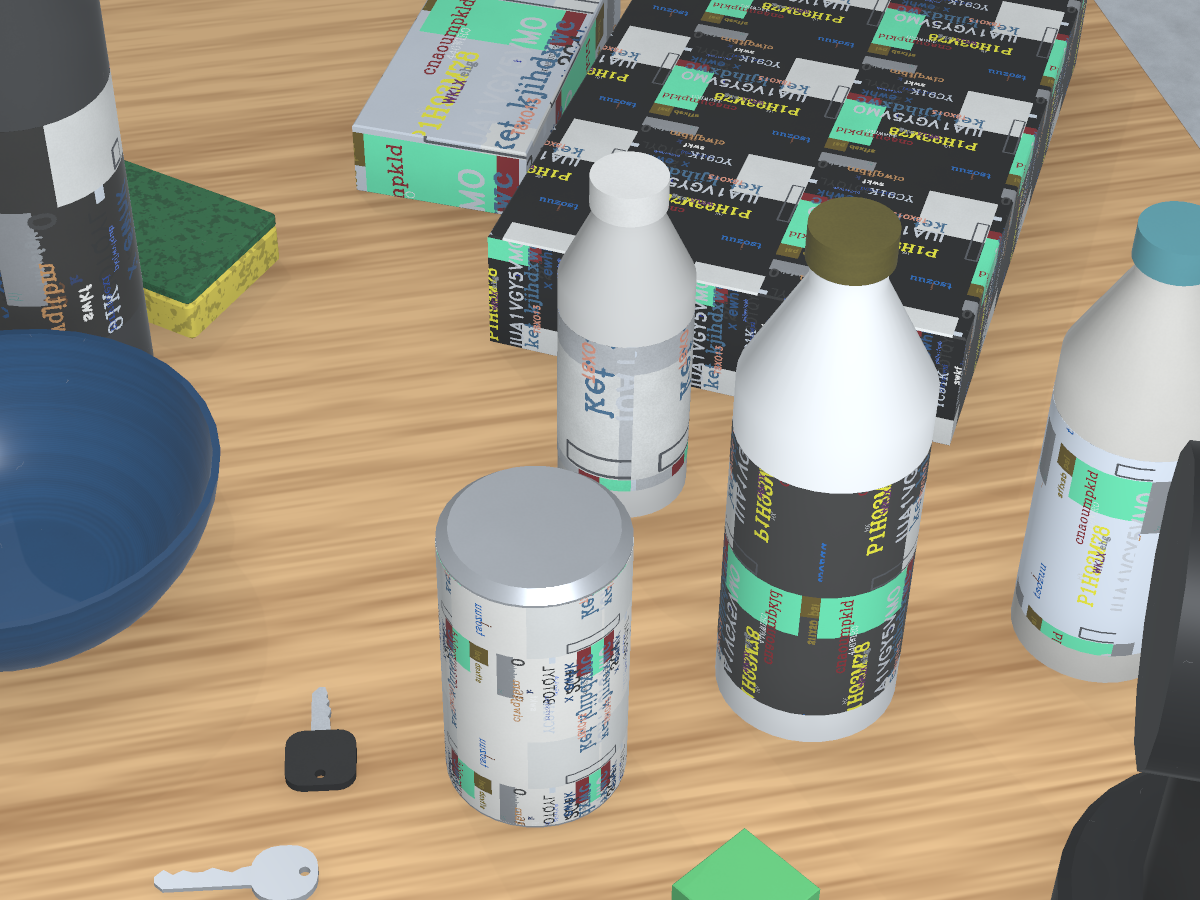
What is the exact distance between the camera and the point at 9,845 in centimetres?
82.2

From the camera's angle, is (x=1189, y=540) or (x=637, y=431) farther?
(x=637, y=431)

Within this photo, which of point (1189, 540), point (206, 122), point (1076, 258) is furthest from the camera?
point (206, 122)

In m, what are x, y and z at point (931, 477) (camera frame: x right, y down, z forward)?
(0.138, 0.011, 0.968)

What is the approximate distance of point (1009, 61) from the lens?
1.092m

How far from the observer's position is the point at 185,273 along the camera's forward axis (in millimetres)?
1019

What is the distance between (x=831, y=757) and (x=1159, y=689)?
211mm

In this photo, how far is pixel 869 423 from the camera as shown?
0.760 meters

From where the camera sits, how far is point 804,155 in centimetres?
103.5

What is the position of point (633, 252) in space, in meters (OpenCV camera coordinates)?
(0.013, -0.074, 0.869)

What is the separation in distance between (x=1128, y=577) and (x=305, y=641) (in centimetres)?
31.1

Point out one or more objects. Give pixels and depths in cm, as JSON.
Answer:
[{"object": "key", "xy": [262, 876], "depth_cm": 81.0}]

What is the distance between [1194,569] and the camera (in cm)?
64.0

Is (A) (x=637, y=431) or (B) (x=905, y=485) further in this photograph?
(A) (x=637, y=431)

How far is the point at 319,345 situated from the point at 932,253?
270 mm

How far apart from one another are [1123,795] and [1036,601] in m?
0.101

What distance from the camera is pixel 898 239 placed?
0.739 m

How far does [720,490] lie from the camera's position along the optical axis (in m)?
0.961
